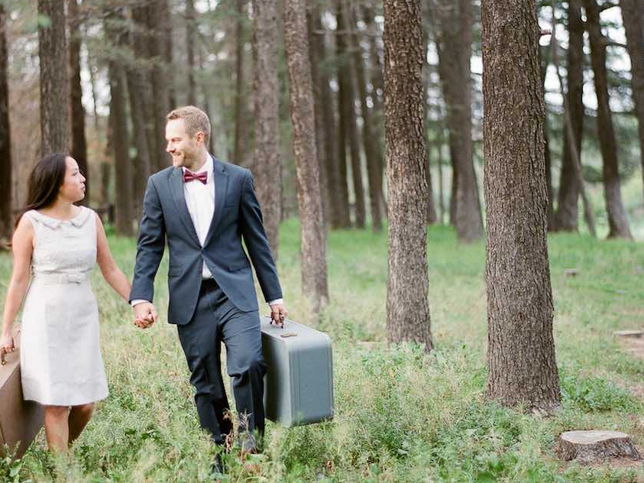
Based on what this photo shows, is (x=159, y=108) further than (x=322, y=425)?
Yes

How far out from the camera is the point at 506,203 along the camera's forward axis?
26.0 ft

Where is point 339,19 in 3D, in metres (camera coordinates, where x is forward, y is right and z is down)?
(31.02, 0.55, -6.97)

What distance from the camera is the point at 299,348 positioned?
5.86m

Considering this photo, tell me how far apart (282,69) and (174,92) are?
593cm

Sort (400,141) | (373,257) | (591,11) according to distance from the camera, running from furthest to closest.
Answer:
(591,11) > (373,257) > (400,141)

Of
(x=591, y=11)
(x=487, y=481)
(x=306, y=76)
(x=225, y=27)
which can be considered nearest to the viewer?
(x=487, y=481)

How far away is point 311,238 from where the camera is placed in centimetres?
1381

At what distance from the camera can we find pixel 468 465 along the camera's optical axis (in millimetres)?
5997

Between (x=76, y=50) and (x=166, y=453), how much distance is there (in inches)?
819

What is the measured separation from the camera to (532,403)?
8030mm

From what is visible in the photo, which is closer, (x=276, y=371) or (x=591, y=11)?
(x=276, y=371)

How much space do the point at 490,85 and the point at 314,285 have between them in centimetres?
629

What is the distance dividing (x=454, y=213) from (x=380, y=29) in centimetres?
929

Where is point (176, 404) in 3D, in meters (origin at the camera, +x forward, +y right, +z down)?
(7.50, -1.11, 1.24)

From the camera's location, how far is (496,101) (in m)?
7.92

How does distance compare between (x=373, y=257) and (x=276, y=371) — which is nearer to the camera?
(x=276, y=371)

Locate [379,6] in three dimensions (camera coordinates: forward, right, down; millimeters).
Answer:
(25686, 1485, -6098)

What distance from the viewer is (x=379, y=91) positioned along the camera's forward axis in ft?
111

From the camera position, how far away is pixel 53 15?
41.7 feet

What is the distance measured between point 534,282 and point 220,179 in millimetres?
3026

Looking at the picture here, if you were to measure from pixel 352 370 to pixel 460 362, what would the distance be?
1464 millimetres

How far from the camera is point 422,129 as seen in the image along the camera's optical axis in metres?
9.68
